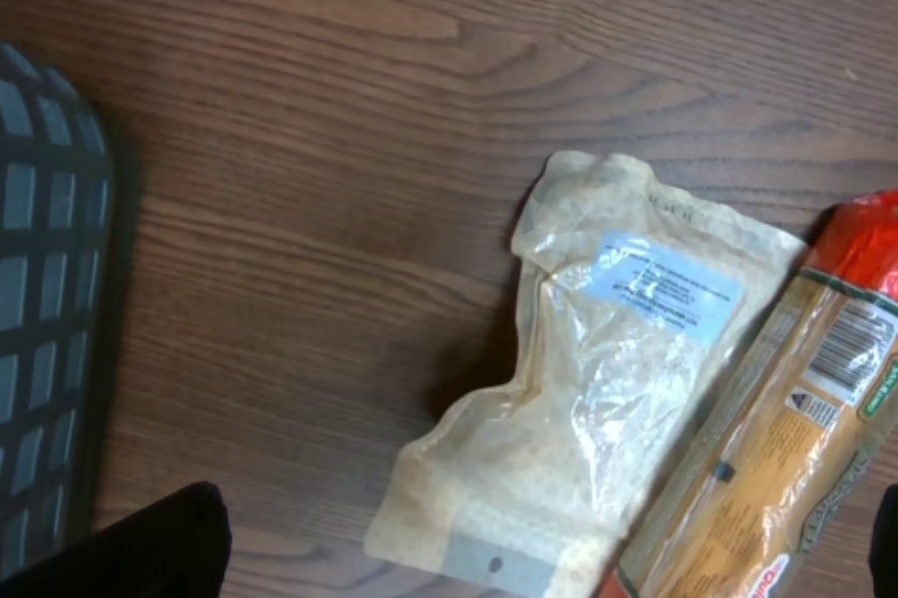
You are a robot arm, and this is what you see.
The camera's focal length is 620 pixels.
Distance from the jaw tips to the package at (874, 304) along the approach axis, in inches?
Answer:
6.9 in in the pointing direction.
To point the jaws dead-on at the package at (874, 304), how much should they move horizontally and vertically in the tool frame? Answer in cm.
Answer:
Aligning the claw with the package at (874, 304) in the gripper's frame takes 15.0 cm to the right and 4.8 cm down.
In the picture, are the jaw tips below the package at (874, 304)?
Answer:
Yes.
